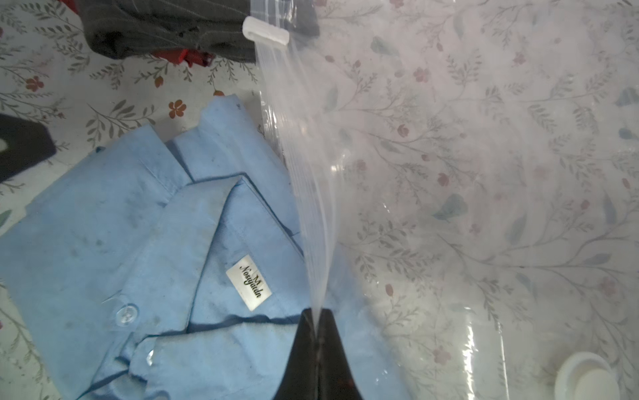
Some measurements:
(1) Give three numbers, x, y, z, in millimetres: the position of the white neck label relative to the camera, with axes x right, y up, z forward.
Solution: [-48, -54, 156]
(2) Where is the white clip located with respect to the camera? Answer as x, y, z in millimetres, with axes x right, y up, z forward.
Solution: [-45, 120, 173]
